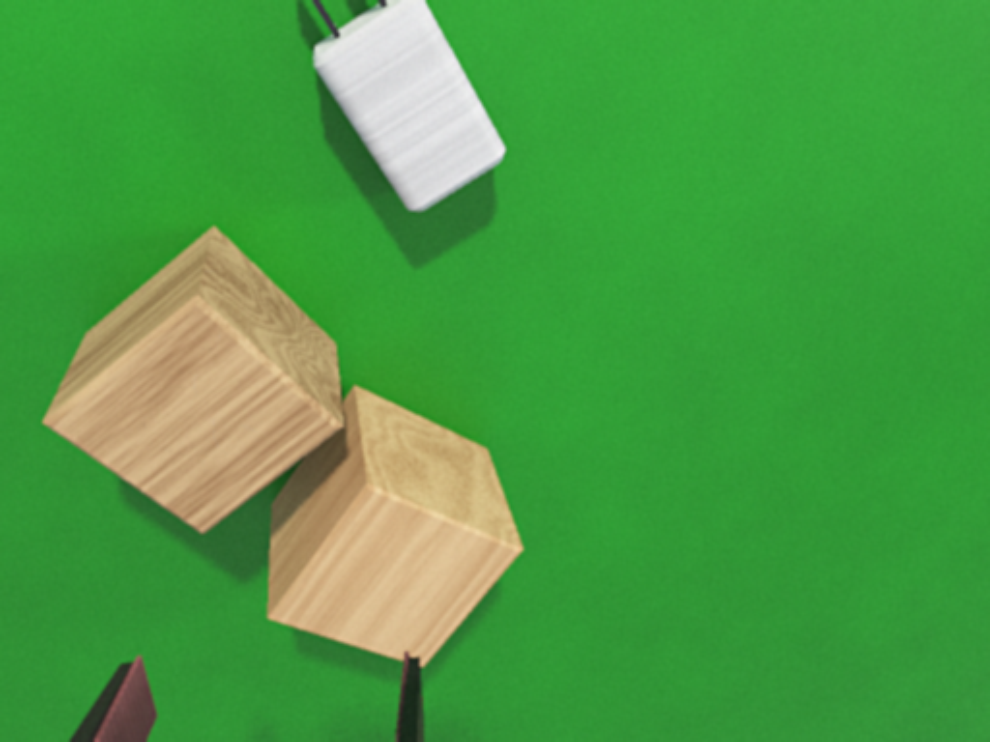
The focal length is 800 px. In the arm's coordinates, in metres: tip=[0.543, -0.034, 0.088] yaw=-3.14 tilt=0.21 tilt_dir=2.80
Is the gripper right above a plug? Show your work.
Plug: pixel (408, 99)
Where the gripper would land: (283, 458)
Error right in the picture ≈ 0.038 m
Error up in the picture ≈ 0.078 m
Picture right, in the arm's axes = (cos(yaw), sin(yaw)) = (cos(-3.14), sin(-3.14)) = (-1.000, -0.002)
Picture up, in the arm's axes = (-sin(yaw), cos(yaw)) = (0.002, -1.000)
Move = error right · picture right + error up · picture up = 0.038 · (-1.000, -0.002) + 0.078 · (0.002, -1.000) = (-0.038, -0.078) m
New position = tip + move = (0.543, -0.034) + (-0.038, -0.078) = (0.505, -0.112) m
Length of the move = √((-0.038)² + (-0.078)²) = 0.087 m
Lined up (within 0.02 m)? 0.087 ≥ 0.02, so no
